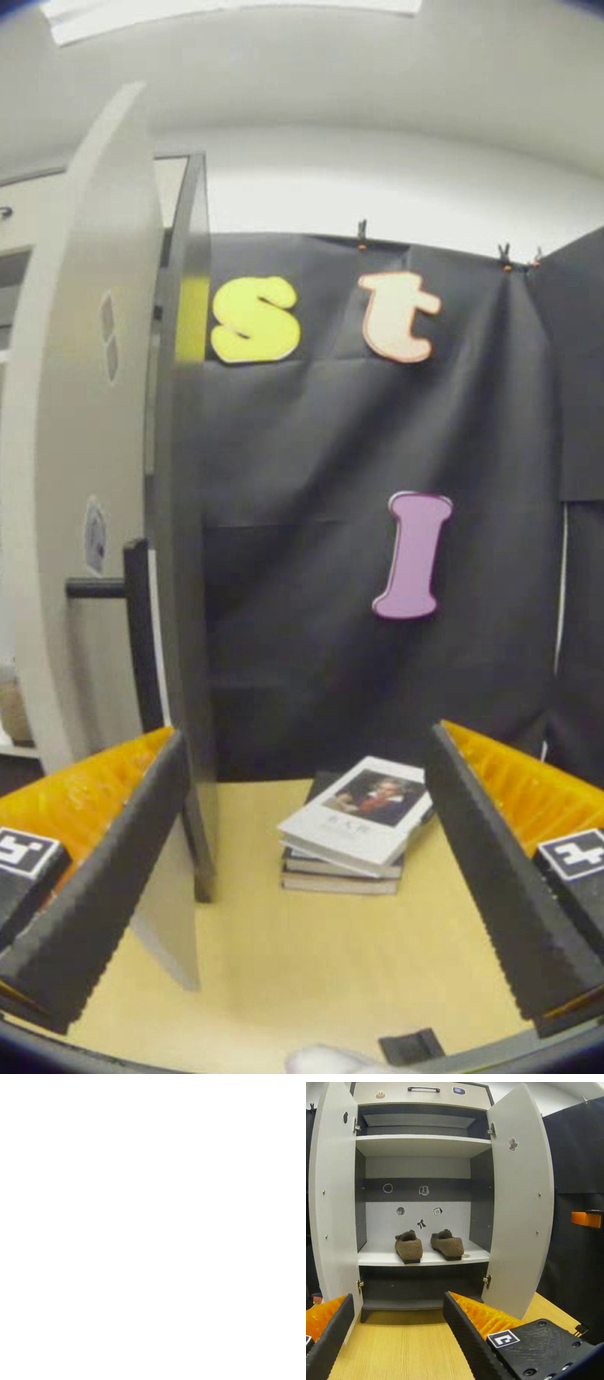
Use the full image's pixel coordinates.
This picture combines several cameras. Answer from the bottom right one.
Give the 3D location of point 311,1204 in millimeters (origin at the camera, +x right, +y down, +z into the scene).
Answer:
(-249, -49, 243)

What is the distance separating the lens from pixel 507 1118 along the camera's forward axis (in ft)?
1.43

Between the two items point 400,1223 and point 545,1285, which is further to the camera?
point 545,1285

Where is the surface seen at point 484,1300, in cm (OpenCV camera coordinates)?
(13.2, 30.5, 66.9)

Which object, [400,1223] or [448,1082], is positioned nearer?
[448,1082]

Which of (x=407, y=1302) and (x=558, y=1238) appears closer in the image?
(x=407, y=1302)

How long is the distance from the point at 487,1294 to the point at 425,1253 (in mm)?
300

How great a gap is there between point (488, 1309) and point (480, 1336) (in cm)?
3.5

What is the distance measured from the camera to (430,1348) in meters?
0.50

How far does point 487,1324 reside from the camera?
104 millimetres

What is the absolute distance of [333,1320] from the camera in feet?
0.28

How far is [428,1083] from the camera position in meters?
0.45

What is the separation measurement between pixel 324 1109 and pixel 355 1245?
45.4cm

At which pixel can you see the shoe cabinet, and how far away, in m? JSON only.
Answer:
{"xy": [421, 1096], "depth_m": 0.463}

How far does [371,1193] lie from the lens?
0.76m

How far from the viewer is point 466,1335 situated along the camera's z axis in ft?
0.33

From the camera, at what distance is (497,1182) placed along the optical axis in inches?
23.45

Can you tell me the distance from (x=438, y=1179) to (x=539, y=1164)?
1.864ft
